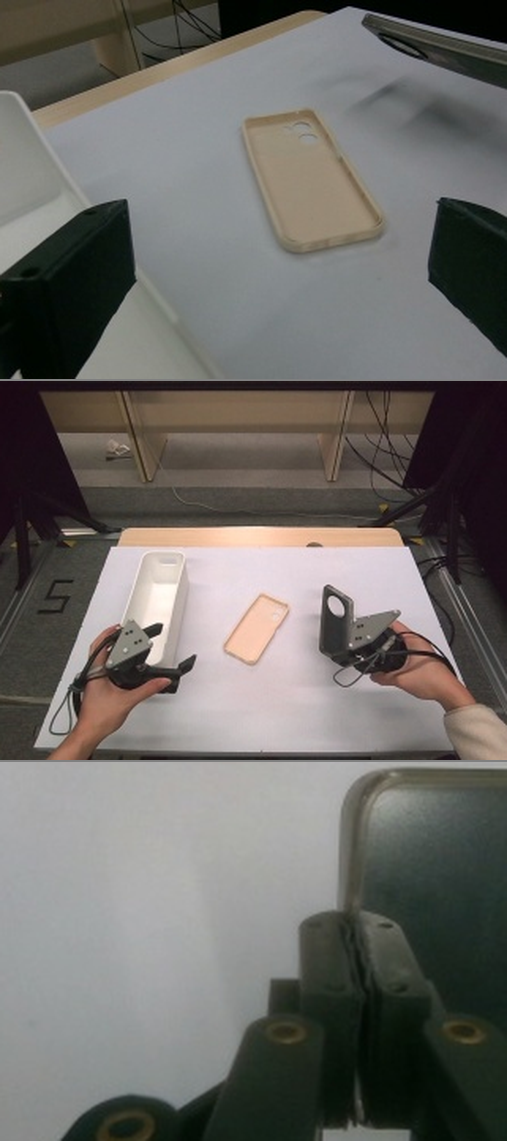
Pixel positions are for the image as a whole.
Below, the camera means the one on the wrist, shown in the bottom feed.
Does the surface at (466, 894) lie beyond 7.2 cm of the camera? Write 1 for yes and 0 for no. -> 1
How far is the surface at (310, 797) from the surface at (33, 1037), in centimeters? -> 13.3 cm
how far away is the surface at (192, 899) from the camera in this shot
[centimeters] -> 18.3 cm
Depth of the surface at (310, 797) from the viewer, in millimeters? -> 195 mm
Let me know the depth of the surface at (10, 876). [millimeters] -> 186 mm
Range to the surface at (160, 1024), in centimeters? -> 17.1 cm
